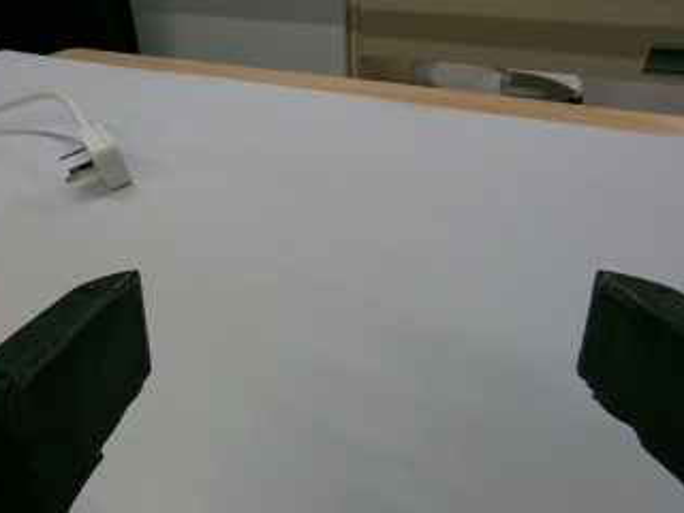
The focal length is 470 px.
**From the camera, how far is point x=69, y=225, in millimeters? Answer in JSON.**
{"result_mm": 272}

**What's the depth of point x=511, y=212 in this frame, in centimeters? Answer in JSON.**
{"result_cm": 26.6}

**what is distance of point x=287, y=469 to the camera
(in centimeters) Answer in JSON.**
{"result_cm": 15.5}

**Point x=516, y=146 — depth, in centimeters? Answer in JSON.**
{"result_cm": 32.9}

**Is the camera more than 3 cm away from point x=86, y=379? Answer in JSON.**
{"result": true}

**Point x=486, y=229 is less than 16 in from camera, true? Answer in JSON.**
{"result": true}

